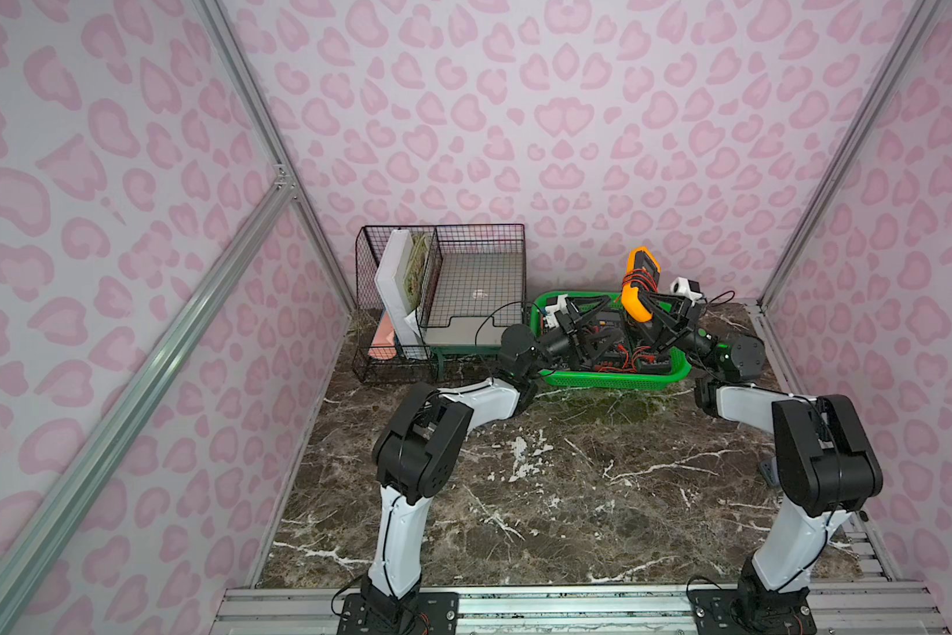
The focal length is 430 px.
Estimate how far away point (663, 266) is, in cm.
117.9
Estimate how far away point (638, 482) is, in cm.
90.1
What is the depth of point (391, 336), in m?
1.062
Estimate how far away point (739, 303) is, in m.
1.238
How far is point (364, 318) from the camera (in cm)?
121.0
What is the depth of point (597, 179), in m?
0.992
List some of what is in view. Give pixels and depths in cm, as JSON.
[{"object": "black wire desk organizer", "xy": [434, 289], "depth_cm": 105.3}, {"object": "pink notebook", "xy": [382, 348], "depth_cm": 104.5}, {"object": "white upright folder", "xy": [400, 279], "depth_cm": 95.7}]
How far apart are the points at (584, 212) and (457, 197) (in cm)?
30.7
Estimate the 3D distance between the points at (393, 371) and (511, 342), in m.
0.491
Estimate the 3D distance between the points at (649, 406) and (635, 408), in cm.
3.3
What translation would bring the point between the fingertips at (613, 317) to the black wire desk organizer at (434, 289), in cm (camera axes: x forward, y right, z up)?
23.2, -39.4, 8.0
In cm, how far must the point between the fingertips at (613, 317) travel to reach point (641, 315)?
7.4
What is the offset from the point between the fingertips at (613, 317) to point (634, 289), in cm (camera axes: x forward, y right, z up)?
-7.0, 2.5, 4.5
